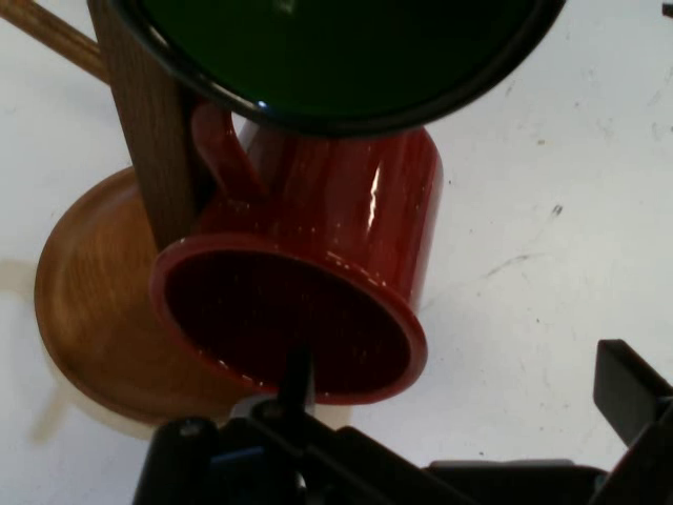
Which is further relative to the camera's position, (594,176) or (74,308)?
(594,176)

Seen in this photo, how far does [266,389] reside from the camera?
25.9cm

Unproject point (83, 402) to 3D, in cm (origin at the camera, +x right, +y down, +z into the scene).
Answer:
(-11.6, 6.9, 29.4)

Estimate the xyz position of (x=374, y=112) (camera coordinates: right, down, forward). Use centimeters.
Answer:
(0.8, -3.1, 13.9)

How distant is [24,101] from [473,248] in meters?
0.276

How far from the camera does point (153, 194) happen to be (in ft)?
0.758

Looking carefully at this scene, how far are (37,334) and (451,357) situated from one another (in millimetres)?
201

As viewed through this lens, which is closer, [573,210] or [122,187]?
[122,187]

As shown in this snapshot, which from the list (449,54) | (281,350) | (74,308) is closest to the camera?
(449,54)

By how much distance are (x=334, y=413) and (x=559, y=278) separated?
0.469 ft

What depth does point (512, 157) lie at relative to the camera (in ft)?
1.265

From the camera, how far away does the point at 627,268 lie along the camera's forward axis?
0.349 m

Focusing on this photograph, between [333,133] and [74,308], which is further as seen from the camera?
[74,308]

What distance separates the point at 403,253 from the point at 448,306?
12.8 centimetres

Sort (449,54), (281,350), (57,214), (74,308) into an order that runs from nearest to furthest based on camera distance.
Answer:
1. (449,54)
2. (281,350)
3. (74,308)
4. (57,214)

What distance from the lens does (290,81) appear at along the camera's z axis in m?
0.140

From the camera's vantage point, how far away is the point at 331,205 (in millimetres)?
205

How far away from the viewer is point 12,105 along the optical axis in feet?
1.241

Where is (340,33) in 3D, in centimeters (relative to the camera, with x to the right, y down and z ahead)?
(0.1, -4.8, 13.9)

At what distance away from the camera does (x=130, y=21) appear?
0.131 m

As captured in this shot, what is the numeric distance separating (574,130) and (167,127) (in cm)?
28.8

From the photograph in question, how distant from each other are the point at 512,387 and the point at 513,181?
12.8cm

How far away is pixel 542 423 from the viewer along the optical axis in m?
0.302
